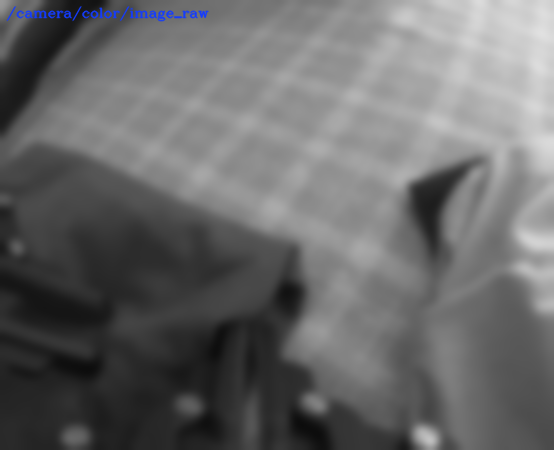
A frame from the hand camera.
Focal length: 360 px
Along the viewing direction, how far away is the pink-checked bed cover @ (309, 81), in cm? The pink-checked bed cover @ (309, 81) sits 20.3cm from the camera.
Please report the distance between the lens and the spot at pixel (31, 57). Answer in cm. The spot at pixel (31, 57) lies at roughly 28.6cm from the camera.
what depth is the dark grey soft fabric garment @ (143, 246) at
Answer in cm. The range from the camera to the dark grey soft fabric garment @ (143, 246) is 15.5cm.
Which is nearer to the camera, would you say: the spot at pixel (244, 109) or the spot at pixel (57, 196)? In the comparison between the spot at pixel (244, 109) and the spot at pixel (57, 196), the closer to the camera is the spot at pixel (57, 196).
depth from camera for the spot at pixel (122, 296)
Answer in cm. Measured from the camera, the spot at pixel (122, 296) is 15.0cm away.
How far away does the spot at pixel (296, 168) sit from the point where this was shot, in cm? The image puts the spot at pixel (296, 168) at a depth of 17.5cm.
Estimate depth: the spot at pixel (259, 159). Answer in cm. The depth of the spot at pixel (259, 159) is 18.4cm.
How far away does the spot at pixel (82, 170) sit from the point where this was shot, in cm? Along the camera's viewing axis, the spot at pixel (82, 170) is 18.4cm out.
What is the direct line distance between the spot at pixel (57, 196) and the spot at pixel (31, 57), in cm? The spot at pixel (31, 57) lies at a distance from the spot at pixel (57, 196) of about 23.3cm.
